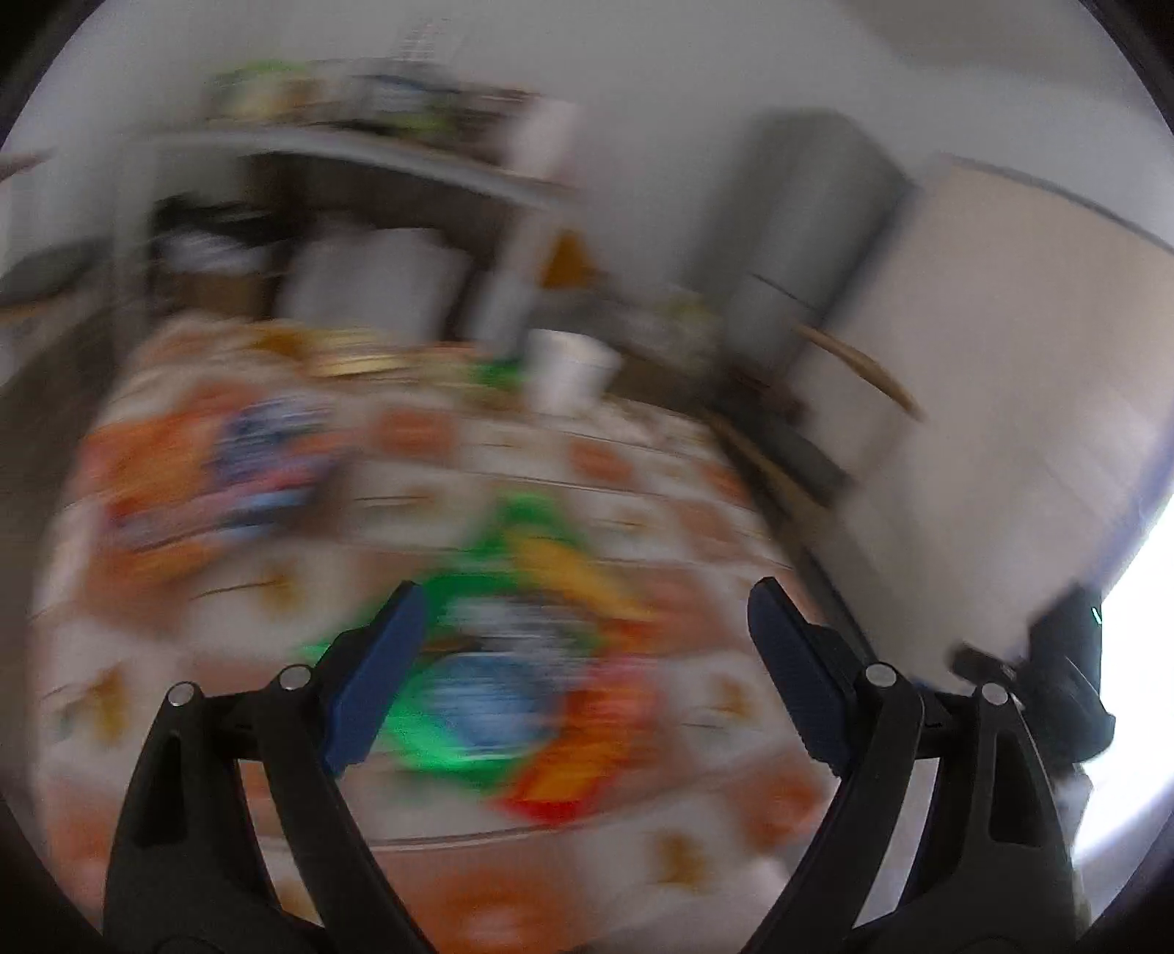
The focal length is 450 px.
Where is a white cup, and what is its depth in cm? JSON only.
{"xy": [567, 368], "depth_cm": 50.6}
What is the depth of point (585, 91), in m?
1.55
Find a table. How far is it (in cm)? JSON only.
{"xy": [735, 794], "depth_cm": 22.4}
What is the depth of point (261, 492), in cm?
26.6
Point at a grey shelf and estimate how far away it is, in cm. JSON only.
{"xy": [352, 153], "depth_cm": 65.5}
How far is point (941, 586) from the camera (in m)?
1.04
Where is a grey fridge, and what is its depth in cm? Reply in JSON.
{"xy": [792, 229], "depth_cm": 153.7}
